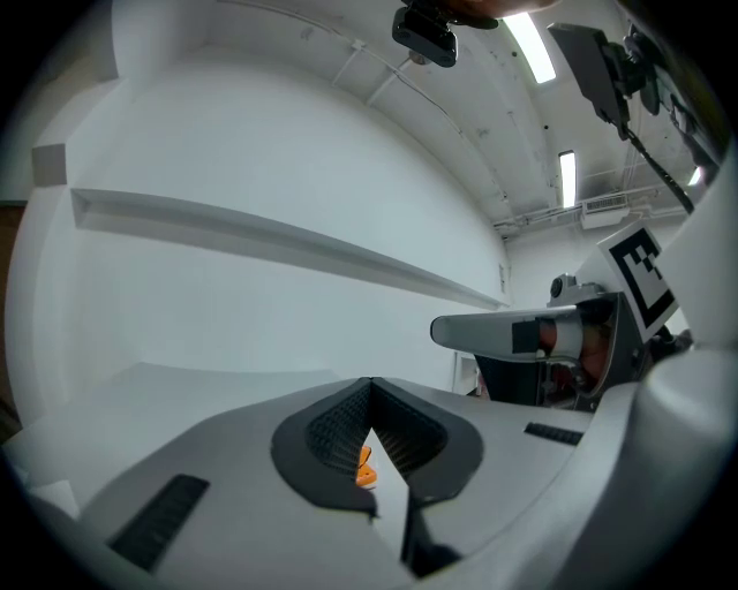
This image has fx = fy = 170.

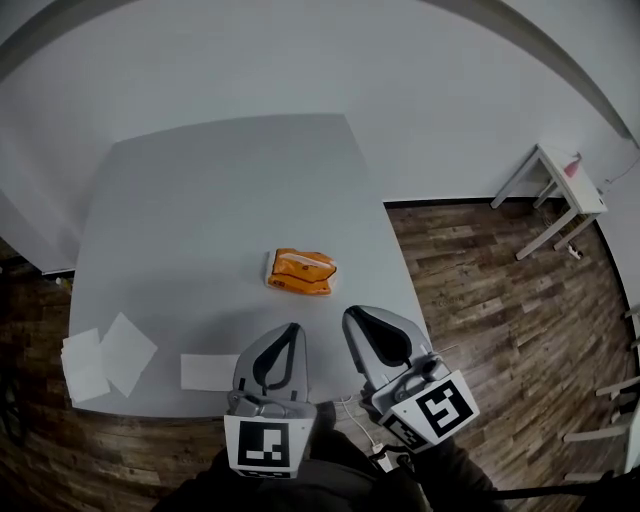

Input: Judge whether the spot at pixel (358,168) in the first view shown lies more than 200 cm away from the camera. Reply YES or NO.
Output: NO
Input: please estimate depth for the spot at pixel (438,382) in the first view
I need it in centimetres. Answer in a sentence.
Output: Seen from the camera, the spot at pixel (438,382) in the first view lies at a depth of 165 cm.
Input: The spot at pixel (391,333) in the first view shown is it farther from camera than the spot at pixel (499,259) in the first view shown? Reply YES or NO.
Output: NO
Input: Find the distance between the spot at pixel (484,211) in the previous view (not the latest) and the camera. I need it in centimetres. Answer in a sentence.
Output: The range from the camera to the spot at pixel (484,211) in the previous view (not the latest) is 272 cm.
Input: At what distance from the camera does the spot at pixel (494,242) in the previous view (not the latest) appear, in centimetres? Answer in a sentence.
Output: In camera coordinates, the spot at pixel (494,242) in the previous view (not the latest) has a depth of 284 cm.
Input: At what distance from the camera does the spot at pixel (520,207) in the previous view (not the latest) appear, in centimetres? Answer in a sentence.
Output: The spot at pixel (520,207) in the previous view (not the latest) lies at roughly 253 cm from the camera.
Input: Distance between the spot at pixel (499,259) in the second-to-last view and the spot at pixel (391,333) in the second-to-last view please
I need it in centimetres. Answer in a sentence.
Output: The estimated distance from the spot at pixel (391,333) in the second-to-last view to the spot at pixel (499,259) in the second-to-last view is 308 cm.
